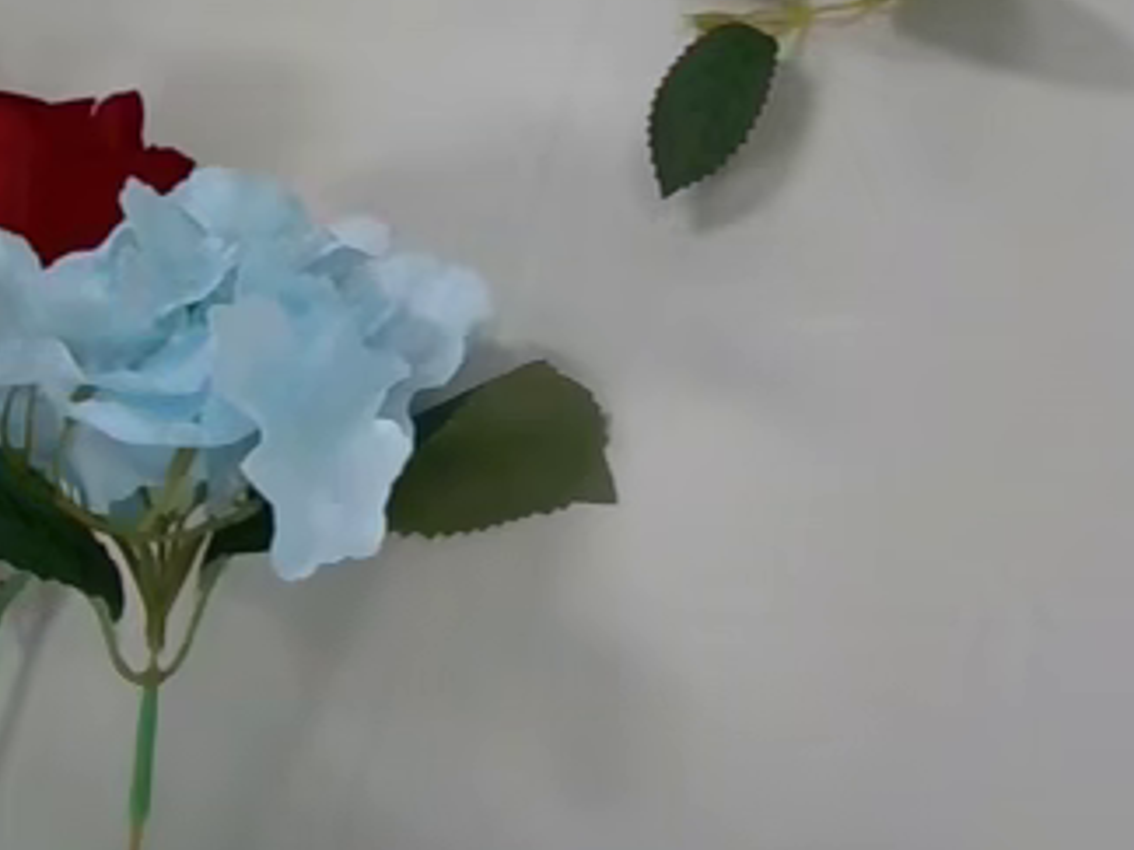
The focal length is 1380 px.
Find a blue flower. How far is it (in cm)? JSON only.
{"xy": [222, 320], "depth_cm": 28.6}
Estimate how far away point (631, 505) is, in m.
0.31
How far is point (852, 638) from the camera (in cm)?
28.1
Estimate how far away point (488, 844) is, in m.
0.30
